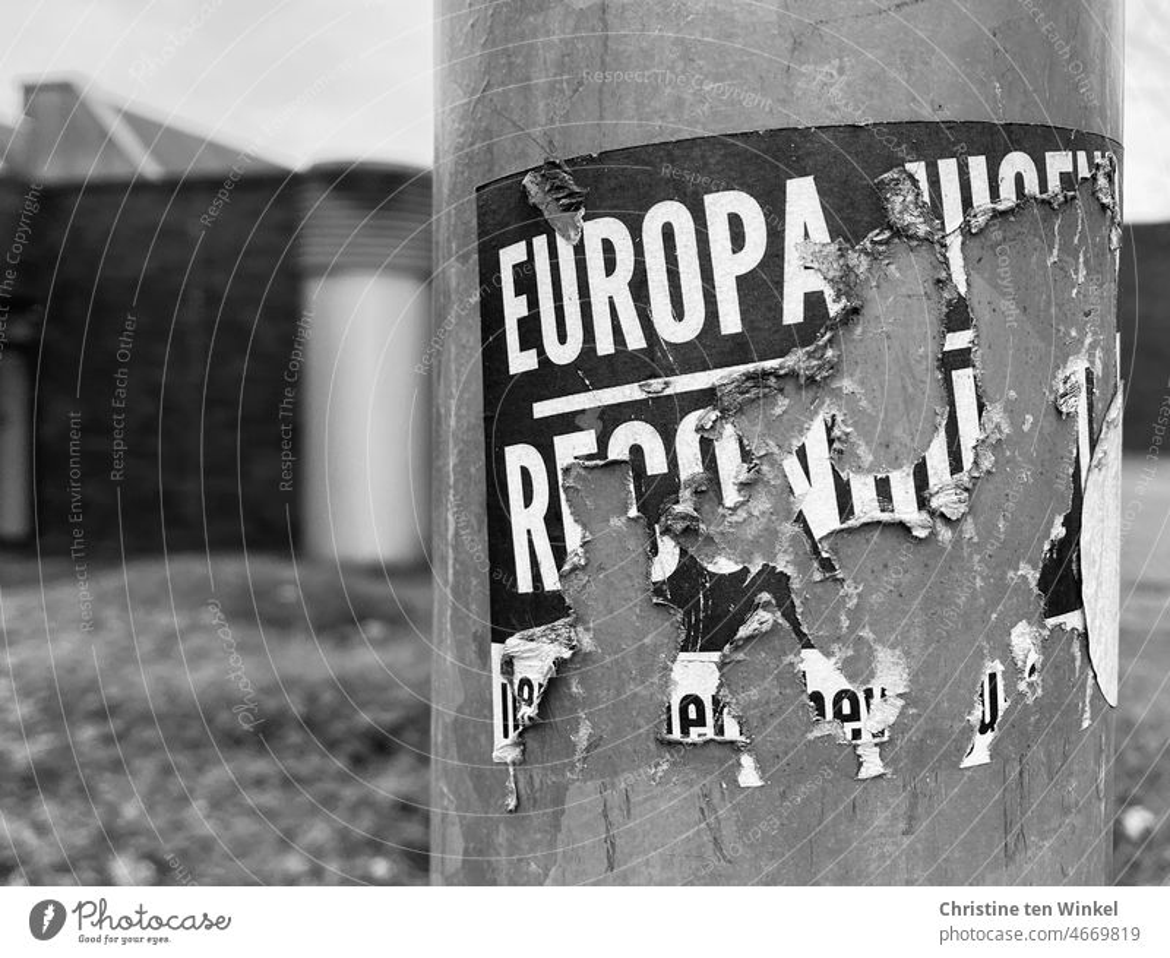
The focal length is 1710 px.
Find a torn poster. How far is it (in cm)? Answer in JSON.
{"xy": [710, 321], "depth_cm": 24.9}
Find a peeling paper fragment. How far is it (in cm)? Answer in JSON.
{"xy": [1104, 550], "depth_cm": 27.5}
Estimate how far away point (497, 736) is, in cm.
27.4
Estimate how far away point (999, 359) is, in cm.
25.4
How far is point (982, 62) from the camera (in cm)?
25.6
